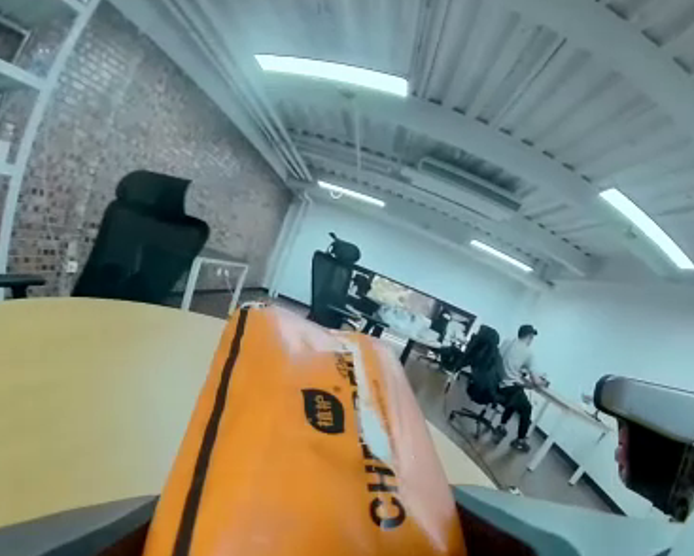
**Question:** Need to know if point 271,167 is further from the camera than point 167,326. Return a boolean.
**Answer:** True

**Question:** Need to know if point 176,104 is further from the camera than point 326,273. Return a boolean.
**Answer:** True

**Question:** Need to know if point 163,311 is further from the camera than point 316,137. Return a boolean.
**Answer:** False

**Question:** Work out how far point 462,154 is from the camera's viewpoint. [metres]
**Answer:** About 3.34 metres.

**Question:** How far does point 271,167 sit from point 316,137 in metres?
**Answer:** About 0.96 metres.

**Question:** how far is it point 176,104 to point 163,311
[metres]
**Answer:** About 2.74 metres.

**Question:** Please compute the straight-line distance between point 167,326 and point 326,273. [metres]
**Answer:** About 1.39 metres.

